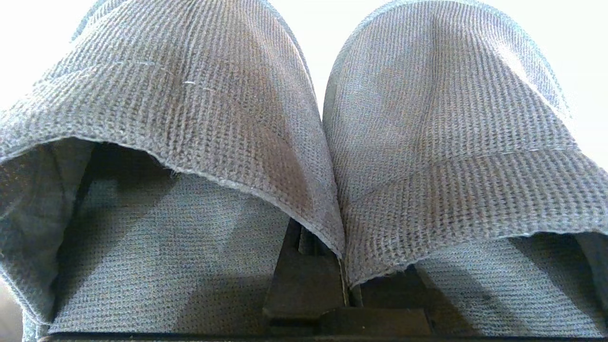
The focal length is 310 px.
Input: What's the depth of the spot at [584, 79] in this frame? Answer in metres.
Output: around 0.428 metres
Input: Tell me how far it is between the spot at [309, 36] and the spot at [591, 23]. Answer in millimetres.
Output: around 369 millimetres
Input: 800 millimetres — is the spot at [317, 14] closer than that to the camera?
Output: yes
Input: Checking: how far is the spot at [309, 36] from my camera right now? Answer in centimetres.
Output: around 39.6 centimetres
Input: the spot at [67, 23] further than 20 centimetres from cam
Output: yes
